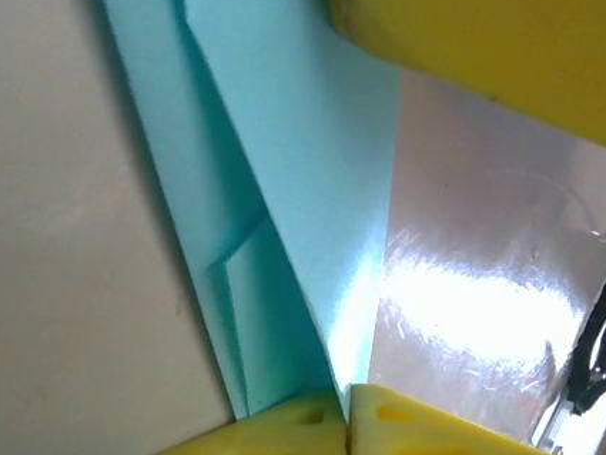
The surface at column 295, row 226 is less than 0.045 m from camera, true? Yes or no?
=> no
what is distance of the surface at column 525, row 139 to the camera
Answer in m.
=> 0.149 m
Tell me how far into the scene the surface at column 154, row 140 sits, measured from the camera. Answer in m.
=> 0.058 m
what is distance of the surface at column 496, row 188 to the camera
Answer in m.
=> 0.141 m
